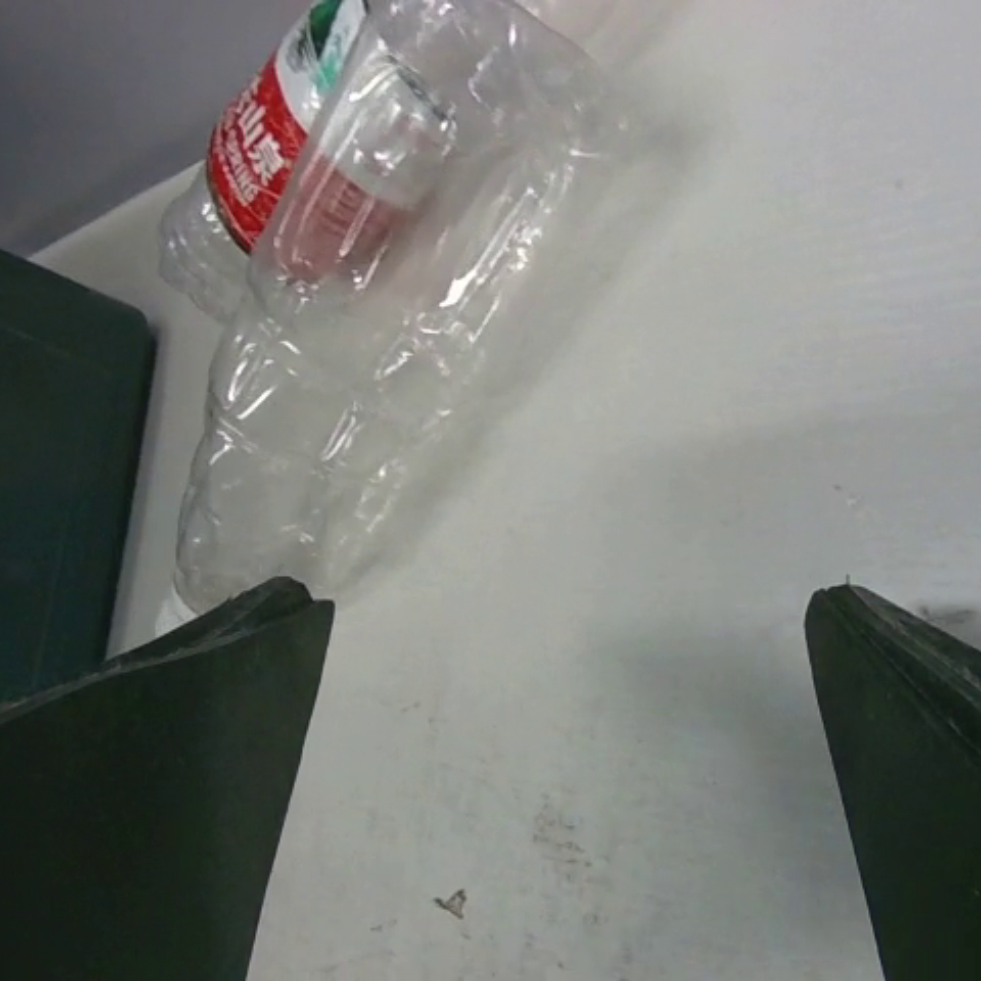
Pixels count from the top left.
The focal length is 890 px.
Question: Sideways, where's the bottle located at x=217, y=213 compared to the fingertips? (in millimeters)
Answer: 112 millimeters to the left.

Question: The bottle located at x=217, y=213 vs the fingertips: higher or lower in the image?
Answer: Higher.

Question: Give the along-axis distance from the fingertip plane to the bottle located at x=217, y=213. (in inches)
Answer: 6 inches.

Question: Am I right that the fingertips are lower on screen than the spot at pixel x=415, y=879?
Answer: No.

